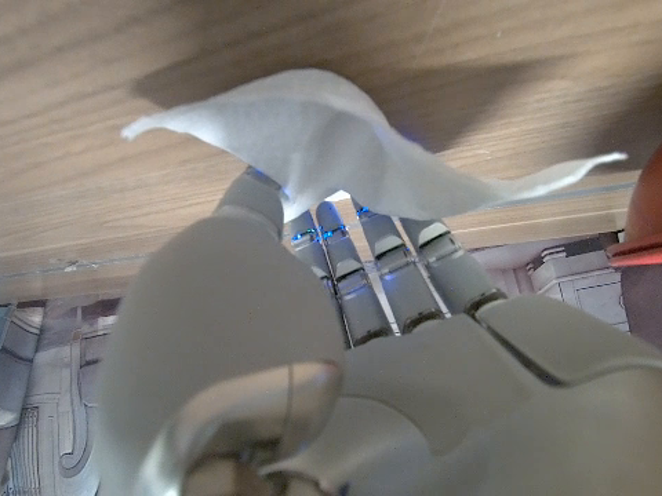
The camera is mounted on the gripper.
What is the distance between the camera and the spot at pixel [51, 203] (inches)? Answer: 6.8 in
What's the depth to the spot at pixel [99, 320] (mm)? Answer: 674 mm
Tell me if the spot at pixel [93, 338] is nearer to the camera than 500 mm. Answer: no
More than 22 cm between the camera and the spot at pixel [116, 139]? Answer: no
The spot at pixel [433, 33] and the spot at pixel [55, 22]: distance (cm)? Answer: 9.5 cm
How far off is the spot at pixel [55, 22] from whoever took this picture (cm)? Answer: 7.5 cm
